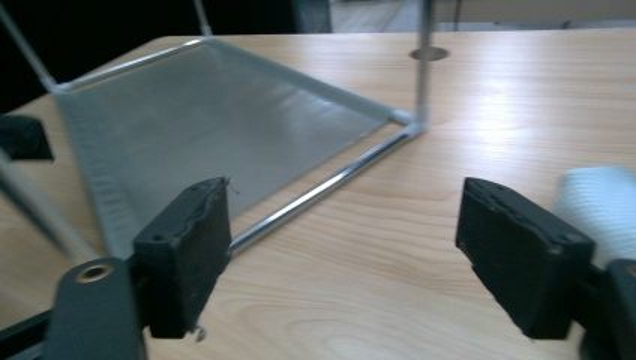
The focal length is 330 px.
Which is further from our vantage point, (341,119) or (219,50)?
(219,50)

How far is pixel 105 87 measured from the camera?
0.492 m

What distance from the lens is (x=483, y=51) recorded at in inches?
15.96

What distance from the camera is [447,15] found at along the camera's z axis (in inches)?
55.57

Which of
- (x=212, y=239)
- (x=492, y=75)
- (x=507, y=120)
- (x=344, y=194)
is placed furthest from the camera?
(x=492, y=75)

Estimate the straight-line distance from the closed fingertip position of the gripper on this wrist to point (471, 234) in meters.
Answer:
0.041

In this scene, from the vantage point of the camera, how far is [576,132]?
0.264 m

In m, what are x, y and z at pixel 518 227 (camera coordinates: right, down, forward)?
(0.046, 0.011, 0.074)

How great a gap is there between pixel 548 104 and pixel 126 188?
1.297 ft

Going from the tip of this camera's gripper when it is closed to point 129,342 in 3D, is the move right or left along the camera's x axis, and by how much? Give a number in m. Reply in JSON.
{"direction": "left", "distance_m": 0.036}

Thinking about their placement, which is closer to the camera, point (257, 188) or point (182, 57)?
point (257, 188)

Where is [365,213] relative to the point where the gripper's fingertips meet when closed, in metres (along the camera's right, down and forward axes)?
(0.025, 0.015, 0.118)

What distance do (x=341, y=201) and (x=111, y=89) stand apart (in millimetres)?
430

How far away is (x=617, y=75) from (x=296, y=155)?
0.327 m

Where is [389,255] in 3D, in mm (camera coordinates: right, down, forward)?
(45, 46, 202)

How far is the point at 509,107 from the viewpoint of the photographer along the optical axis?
11.98 inches

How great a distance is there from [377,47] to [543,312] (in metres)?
0.459

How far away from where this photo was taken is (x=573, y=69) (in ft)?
1.122

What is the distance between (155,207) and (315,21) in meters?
1.866

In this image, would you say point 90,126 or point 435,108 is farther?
point 90,126

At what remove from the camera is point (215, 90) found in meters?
0.429

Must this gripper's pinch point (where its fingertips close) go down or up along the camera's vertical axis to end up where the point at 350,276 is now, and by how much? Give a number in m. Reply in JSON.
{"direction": "down", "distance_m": 0.049}

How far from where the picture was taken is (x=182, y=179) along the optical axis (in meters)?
0.293

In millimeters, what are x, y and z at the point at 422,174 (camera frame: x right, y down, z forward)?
(82, -5, 252)

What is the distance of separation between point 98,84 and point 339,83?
0.385 metres

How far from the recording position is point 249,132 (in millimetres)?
337

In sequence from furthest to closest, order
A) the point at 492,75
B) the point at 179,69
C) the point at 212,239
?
1. the point at 179,69
2. the point at 492,75
3. the point at 212,239
